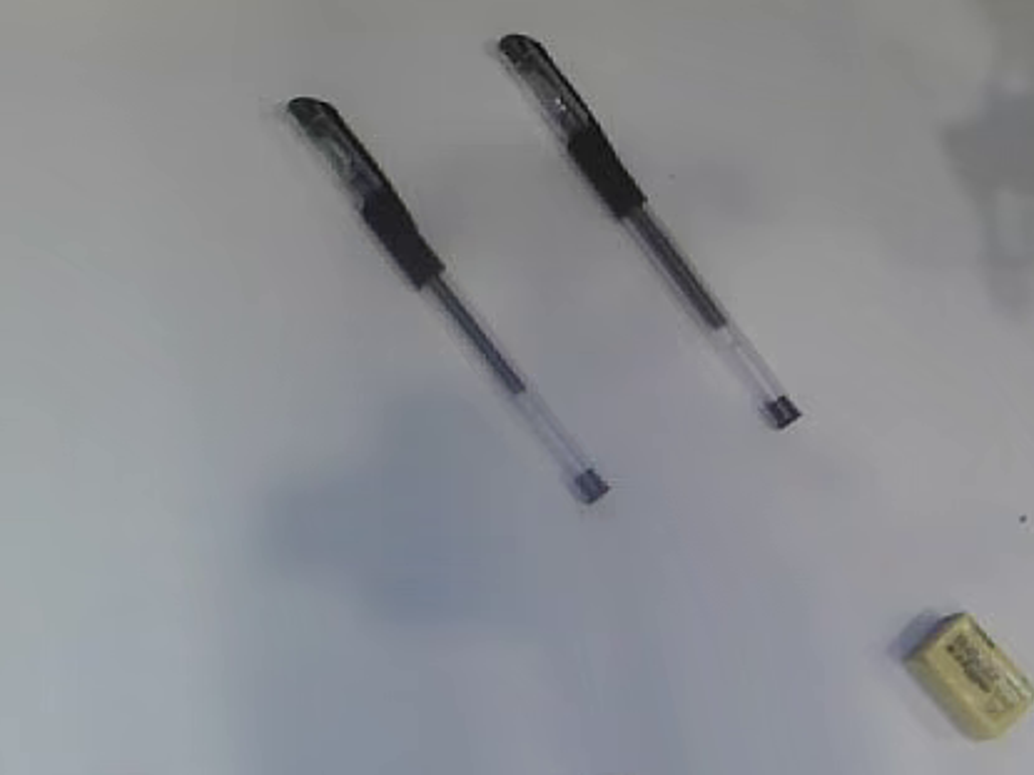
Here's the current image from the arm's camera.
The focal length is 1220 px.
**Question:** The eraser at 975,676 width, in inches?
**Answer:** 0.9

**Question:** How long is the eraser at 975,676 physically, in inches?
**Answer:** 1.4

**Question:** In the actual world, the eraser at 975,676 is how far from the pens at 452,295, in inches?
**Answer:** 7.6

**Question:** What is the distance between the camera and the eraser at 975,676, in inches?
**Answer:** 14.4

